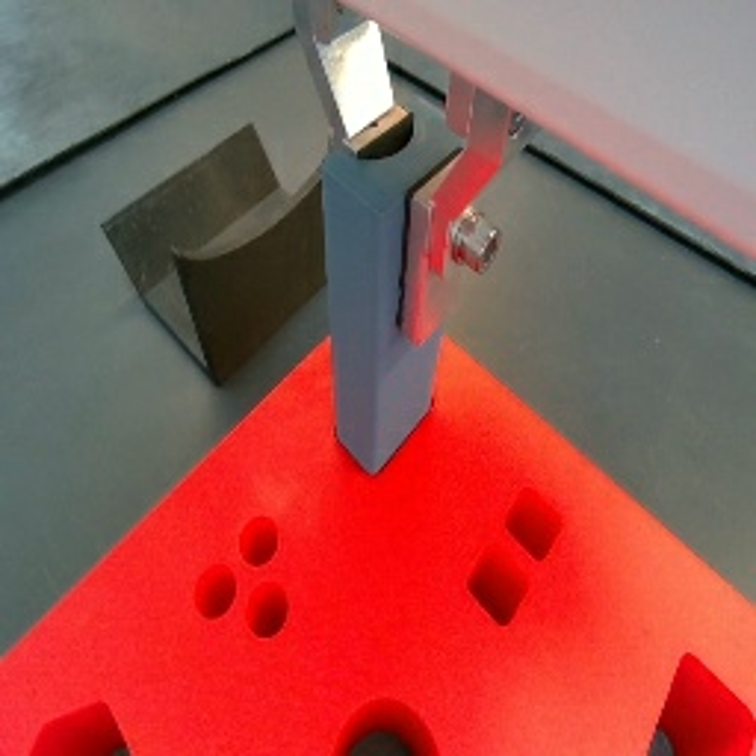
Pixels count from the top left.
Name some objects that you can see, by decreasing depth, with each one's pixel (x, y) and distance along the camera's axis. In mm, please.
- dark gray metal bracket: [220, 252], 230 mm
- red board with holes: [491, 589], 185 mm

